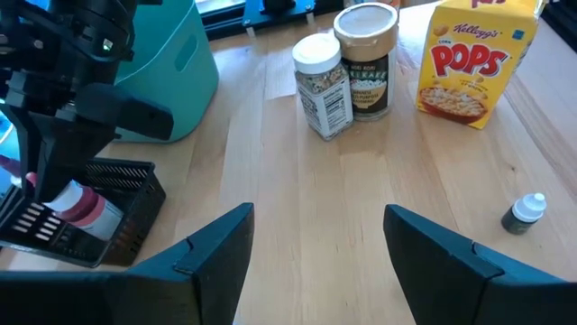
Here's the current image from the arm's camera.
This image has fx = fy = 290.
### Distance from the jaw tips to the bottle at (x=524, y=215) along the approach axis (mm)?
97

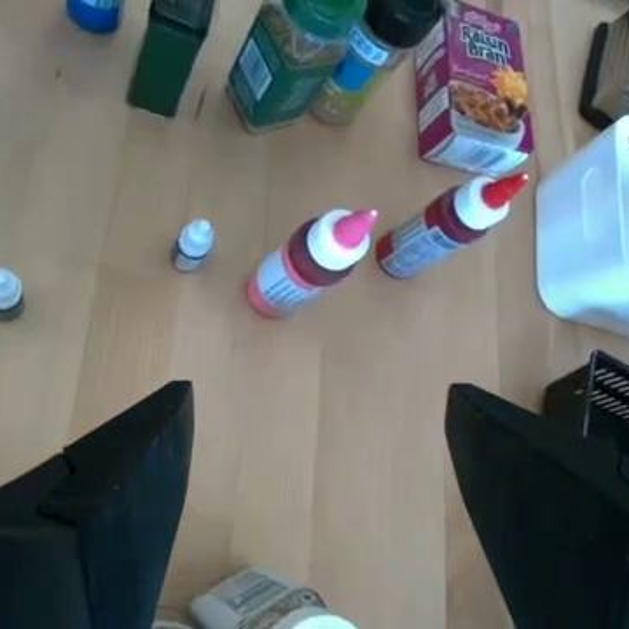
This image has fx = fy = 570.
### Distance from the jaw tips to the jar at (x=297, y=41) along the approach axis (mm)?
241

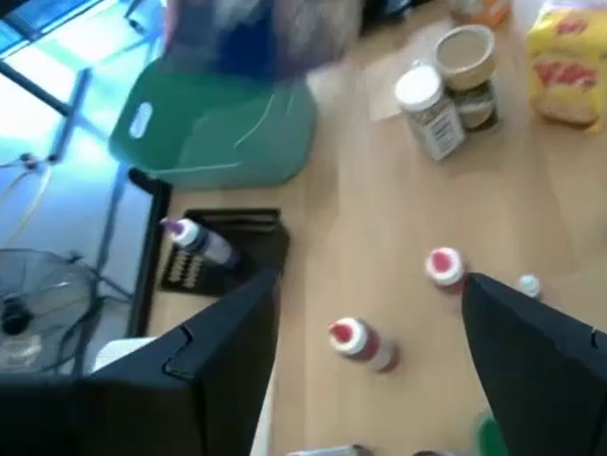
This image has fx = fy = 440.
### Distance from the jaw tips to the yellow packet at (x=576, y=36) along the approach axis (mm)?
298

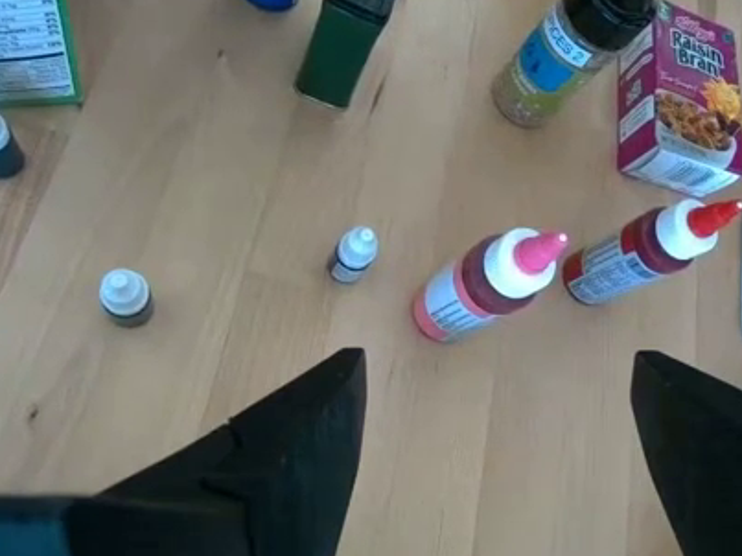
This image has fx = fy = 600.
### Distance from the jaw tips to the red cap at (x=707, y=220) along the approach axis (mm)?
176

